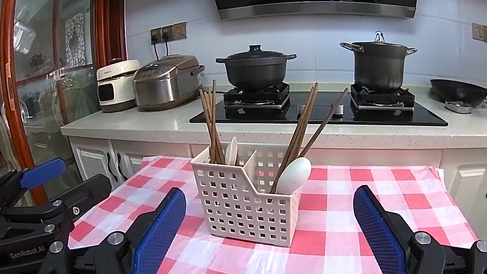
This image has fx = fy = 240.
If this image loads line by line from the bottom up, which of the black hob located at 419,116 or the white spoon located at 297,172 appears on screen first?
The white spoon.
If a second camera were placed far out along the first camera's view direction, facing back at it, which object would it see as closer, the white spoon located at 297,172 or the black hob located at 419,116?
The black hob.
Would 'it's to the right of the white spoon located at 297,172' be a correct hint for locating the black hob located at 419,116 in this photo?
Yes.
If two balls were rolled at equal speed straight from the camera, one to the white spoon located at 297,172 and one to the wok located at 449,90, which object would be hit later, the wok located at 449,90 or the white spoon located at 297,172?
The wok.
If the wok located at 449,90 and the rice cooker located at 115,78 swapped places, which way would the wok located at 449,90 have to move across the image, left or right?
Left.
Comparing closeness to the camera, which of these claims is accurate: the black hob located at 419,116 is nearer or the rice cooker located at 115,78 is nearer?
The black hob is nearer.
